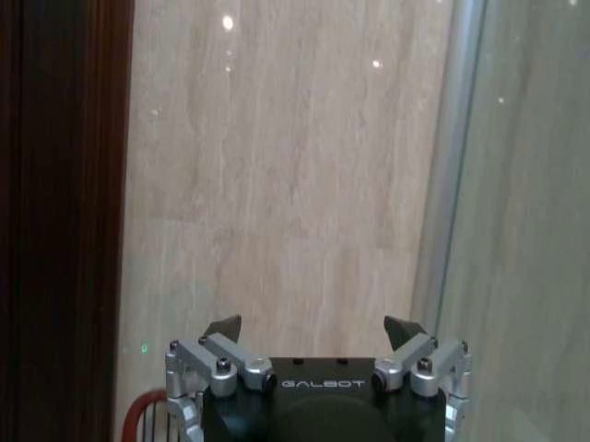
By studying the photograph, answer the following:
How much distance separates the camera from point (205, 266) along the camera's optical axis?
1.527 feet

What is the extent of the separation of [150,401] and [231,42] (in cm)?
41.9

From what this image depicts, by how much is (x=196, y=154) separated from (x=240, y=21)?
16.0 cm

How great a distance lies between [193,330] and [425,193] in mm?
428

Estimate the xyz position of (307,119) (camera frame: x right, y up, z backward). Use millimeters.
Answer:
(12, 127, -472)

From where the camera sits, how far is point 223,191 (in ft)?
1.51

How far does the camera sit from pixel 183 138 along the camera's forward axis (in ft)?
1.44

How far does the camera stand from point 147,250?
0.45m

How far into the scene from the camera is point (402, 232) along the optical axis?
20.69 inches

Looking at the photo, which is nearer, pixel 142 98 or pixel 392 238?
pixel 142 98

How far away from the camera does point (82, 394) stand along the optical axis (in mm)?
437

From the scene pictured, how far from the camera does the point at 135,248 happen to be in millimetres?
442

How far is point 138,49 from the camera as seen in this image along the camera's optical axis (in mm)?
415

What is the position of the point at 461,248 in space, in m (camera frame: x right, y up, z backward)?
(0.265, -0.027, -0.488)

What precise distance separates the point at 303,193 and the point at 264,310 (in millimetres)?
158

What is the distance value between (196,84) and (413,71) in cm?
34.8

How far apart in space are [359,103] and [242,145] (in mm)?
196

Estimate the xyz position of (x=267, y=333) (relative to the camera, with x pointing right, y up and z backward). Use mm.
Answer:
(-53, -135, -497)

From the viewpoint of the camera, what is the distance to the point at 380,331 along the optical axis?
0.54 metres
